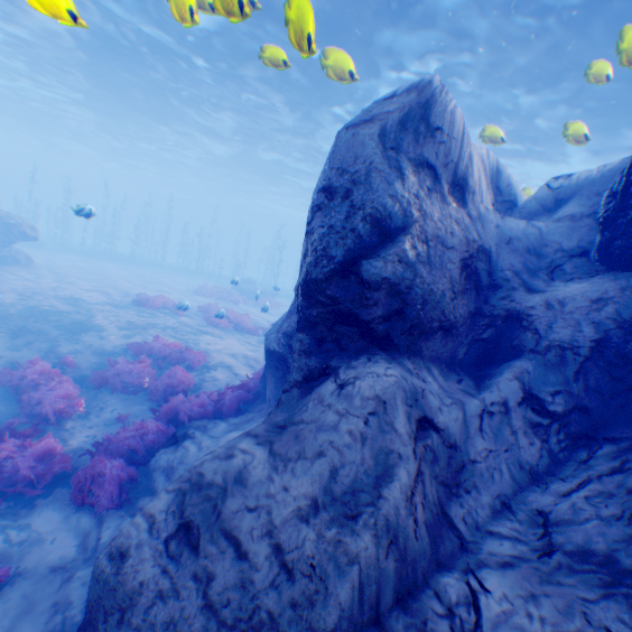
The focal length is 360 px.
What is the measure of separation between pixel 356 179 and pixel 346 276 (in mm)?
1276

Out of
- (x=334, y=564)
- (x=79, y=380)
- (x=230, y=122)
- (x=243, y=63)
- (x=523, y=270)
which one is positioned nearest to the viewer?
(x=334, y=564)

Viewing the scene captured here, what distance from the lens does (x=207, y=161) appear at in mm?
40300

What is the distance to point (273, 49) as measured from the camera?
556 centimetres

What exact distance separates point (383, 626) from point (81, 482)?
577 cm

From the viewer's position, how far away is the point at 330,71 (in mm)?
5960

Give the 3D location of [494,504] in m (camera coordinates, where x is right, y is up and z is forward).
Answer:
(2.04, -2.17, 4.08)

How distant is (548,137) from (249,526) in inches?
892

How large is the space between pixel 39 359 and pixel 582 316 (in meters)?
12.6

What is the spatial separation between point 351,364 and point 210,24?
17697mm

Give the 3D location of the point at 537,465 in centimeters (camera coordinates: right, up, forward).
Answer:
(269, -183, 437)

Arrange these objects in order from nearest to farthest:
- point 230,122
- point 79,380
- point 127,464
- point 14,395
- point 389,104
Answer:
point 389,104
point 127,464
point 14,395
point 79,380
point 230,122

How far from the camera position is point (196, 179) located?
52.9 metres

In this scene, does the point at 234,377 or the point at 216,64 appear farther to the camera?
the point at 216,64

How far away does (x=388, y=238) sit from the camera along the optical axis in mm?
4685

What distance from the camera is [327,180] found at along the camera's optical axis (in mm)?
5084

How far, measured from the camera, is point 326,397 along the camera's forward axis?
14.1 ft

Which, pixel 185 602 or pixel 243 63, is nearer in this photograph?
pixel 185 602

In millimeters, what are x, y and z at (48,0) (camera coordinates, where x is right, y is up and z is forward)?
(-2096, 2460, 2852)

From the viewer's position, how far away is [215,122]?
2732 centimetres

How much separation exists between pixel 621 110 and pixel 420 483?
63.1 ft

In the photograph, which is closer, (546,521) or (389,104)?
(546,521)

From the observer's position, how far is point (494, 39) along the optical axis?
13.1 metres
